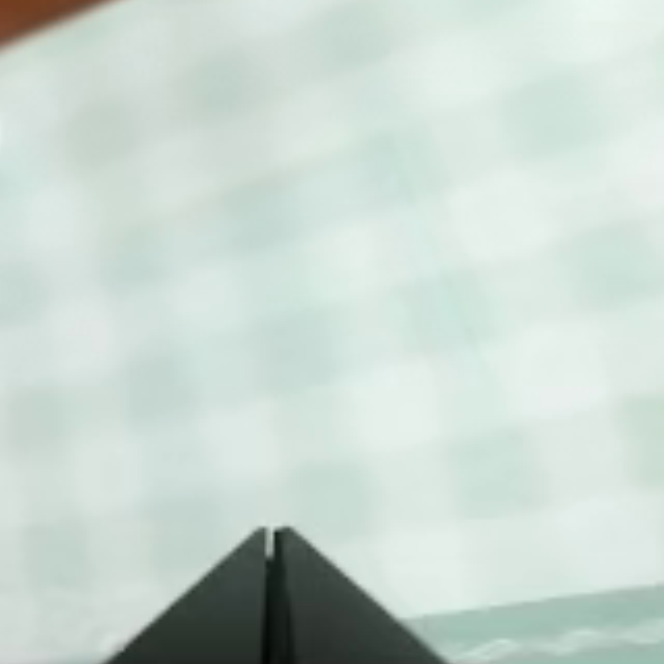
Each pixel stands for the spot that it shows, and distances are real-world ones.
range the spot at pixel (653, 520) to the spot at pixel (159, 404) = 9.7 in
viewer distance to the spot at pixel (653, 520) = 16.5 in
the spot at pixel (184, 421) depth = 19.4 in
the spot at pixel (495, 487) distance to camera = 17.3 in
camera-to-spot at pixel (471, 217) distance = 18.4 in
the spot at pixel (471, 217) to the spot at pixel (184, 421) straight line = 7.0 in
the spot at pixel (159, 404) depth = 19.6 in
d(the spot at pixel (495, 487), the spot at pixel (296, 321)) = 5.1 in
